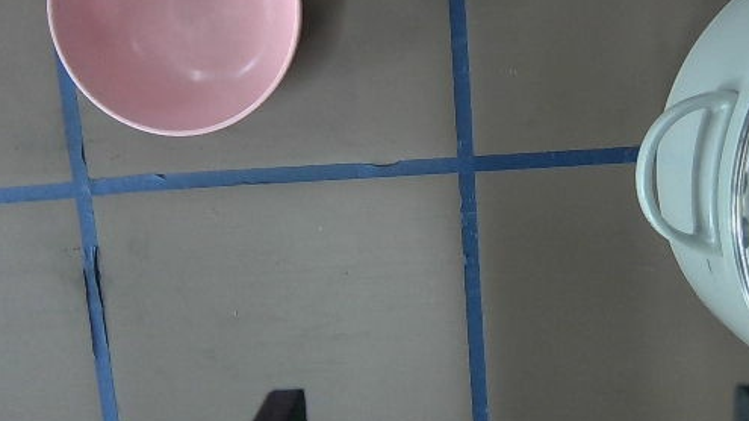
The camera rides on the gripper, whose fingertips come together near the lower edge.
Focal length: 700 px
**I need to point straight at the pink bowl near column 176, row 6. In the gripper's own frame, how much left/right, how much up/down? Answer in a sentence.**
Shift 0.181 m to the left and 0.116 m up.

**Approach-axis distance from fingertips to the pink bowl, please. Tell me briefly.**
Around 0.268 m forward.

